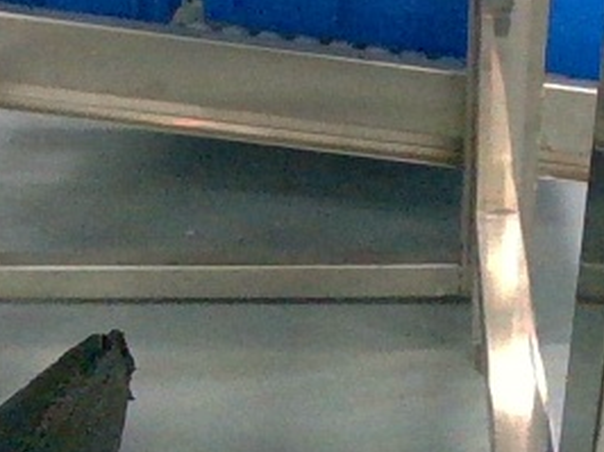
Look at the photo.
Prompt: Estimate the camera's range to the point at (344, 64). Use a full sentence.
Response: The point at (344, 64) sits 0.858 m from the camera.

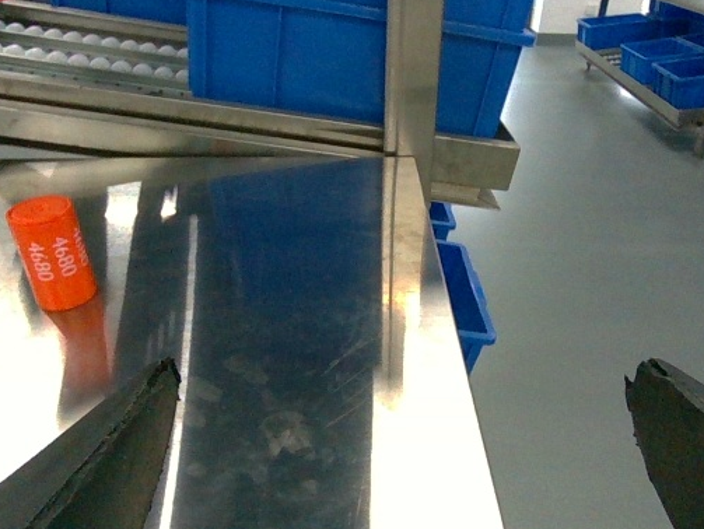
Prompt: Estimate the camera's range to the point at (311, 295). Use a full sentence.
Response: The point at (311, 295) sits 0.478 m from the camera.

